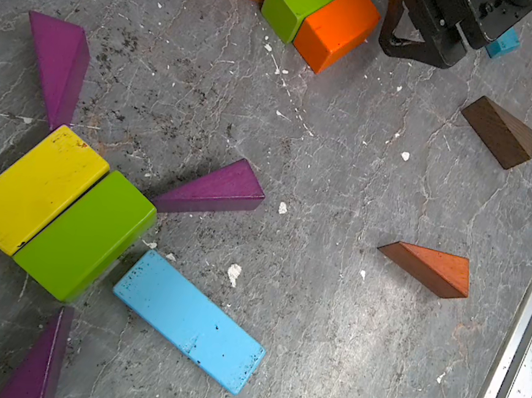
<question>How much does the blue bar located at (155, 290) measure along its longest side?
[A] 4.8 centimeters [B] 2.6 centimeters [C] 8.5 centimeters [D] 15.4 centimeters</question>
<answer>C</answer>
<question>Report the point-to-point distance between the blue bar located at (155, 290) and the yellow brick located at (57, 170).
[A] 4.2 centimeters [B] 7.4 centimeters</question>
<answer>B</answer>
